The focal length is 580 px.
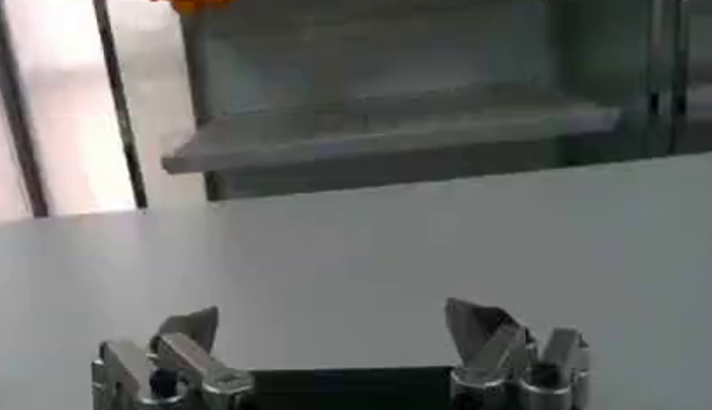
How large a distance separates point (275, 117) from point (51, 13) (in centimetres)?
85.4

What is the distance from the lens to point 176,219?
1.943 feet

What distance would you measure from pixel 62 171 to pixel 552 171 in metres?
1.711

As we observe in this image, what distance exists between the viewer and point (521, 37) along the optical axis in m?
1.431

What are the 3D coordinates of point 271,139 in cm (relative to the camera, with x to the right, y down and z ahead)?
(-18.1, -13.8, 122.5)

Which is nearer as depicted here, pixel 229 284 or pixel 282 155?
pixel 229 284

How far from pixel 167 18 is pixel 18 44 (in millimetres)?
516

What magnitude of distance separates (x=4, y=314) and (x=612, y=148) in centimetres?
114.5

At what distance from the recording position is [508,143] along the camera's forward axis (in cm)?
146.5

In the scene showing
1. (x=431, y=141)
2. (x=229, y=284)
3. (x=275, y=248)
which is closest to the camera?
(x=229, y=284)

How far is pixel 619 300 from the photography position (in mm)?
358

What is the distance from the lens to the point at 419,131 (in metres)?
1.158

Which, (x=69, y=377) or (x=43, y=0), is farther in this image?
(x=43, y=0)

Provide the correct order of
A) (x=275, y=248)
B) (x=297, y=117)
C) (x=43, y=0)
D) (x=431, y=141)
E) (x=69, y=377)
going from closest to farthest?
(x=69, y=377) < (x=275, y=248) < (x=431, y=141) < (x=297, y=117) < (x=43, y=0)

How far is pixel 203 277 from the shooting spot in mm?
448

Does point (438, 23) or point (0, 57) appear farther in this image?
point (0, 57)

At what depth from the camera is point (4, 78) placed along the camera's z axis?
175.6 centimetres

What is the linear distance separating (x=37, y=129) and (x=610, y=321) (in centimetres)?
191.4

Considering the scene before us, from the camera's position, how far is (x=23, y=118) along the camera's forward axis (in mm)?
1800

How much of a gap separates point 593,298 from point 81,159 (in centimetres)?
181.3

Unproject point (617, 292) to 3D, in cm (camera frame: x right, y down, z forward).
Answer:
(15.9, 5.4, 36.5)

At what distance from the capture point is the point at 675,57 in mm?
995

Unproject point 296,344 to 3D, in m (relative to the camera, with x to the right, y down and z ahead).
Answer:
(-0.036, 0.082, 0.346)
